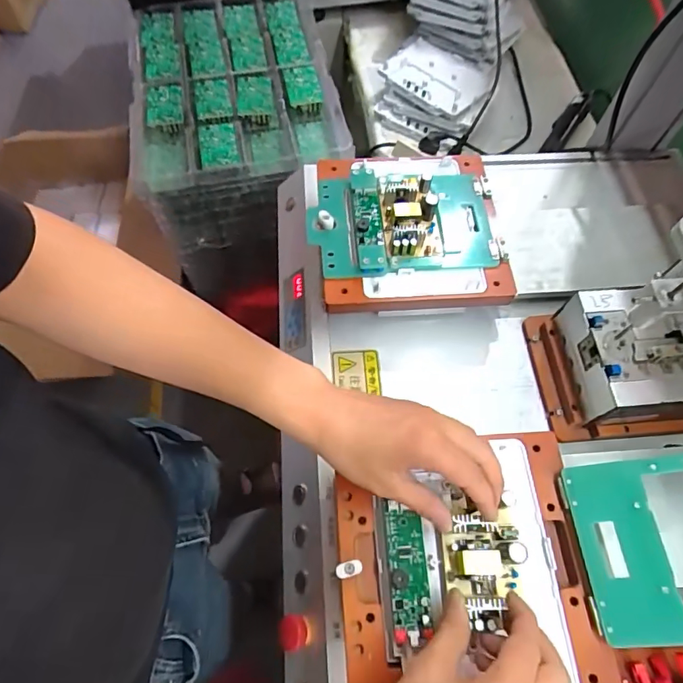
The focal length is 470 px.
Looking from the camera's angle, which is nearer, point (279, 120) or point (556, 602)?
point (556, 602)

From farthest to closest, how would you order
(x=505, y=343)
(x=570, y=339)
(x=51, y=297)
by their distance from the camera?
(x=505, y=343) → (x=570, y=339) → (x=51, y=297)

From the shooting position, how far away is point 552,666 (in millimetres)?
301

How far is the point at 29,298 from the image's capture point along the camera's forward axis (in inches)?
12.53

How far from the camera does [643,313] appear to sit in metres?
0.380

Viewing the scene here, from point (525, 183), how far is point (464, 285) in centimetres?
23.2

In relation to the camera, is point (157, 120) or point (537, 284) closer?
point (537, 284)

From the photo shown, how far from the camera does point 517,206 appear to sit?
23.26 inches

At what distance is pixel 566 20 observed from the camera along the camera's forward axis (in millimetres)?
1078

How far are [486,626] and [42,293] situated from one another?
0.388 metres

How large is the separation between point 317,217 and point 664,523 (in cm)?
44.2

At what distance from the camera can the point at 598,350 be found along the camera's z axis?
0.448 metres

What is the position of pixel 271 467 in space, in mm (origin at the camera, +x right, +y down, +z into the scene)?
(-201, 364, 1360)

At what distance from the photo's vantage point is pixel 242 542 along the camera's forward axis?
4.083 ft

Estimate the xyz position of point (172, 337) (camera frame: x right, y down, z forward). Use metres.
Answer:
(-0.123, -0.003, 0.344)

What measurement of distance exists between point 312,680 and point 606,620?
0.246 meters

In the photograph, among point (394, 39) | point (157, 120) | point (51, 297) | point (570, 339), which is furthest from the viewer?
point (394, 39)

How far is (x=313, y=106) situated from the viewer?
0.842m

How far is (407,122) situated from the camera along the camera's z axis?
0.868m

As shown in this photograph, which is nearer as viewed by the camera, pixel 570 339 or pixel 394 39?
pixel 570 339

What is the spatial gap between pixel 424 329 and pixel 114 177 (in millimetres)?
1336

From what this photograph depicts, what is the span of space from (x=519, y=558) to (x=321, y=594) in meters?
0.188

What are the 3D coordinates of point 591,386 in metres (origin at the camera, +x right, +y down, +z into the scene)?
(0.238, 0.043, 0.451)
